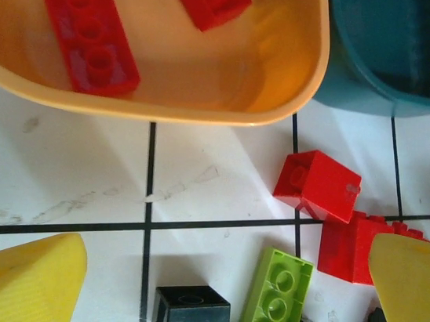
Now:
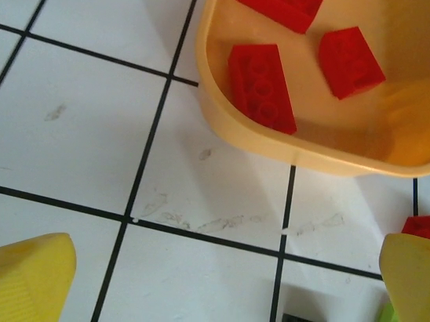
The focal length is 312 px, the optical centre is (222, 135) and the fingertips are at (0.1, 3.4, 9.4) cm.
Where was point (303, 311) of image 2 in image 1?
[179, 279]
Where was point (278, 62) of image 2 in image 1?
out of view
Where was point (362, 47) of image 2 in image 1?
out of view
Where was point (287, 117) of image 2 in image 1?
[127, 65]
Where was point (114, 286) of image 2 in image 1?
out of view
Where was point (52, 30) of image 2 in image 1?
out of view
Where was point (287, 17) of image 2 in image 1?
out of view
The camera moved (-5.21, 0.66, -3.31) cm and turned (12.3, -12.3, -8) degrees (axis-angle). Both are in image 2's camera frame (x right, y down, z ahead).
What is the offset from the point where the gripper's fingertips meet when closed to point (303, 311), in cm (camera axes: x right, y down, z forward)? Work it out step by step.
Same point in image 1: (179, 279)
Lens distortion: small
With the camera's turn undone = (179, 279) rotated by (-12.3, 12.3, 8) degrees = (218, 364)
Parallax in x = 218 - 303 = -85 px
Pixels from centre = 218 - 222 = -4 px
Depth = (focal length * move right - pixels from centre * move ahead) / parallax = (312 * (-5.21) - (-4) * (-3.31)) / (-85) = (-1625.52 - 13.24) / (-85) = -1638.76 / (-85) = 19.3 cm
Right of the camera: about 5.1 cm
Down from the camera: about 11.1 cm
From the fingertips = (right, down, depth) - fingertips = (5.1, 11.1, 19.3) - (0.1, 3.4, 9.4) = (5.0, 7.7, 9.9) cm
Between the fingers? no
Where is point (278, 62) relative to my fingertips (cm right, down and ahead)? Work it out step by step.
Same point in image 1: out of view, so can't triangulate
Estimated depth: about 21.0 cm
Right of the camera = (x - centre x) * depth / focal length = (278 - 222) * 21.0 / 312 = 3.8 cm
Down from the camera = (y - centre y) * depth / focal length = (62 - 135) * 21.0 / 312 = -4.9 cm
From the fingertips = (right, down, depth) - fingertips = (3.8, -4.9, 21.0) - (0.1, 3.4, 9.4) = (3.7, -8.3, 11.6) cm
Between the fingers? no
